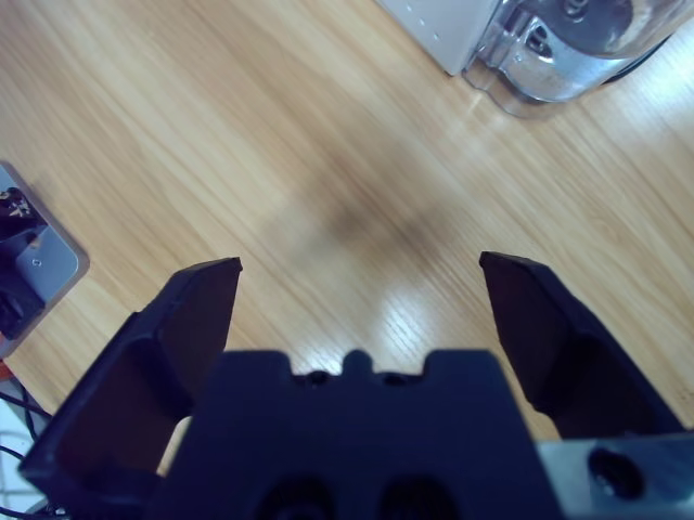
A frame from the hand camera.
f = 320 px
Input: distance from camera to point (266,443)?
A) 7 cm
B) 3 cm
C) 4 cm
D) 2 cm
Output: C)
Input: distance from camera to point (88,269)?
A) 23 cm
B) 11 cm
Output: A)
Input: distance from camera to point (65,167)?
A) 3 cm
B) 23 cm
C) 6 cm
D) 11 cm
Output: B)
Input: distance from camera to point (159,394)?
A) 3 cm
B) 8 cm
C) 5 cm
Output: B)
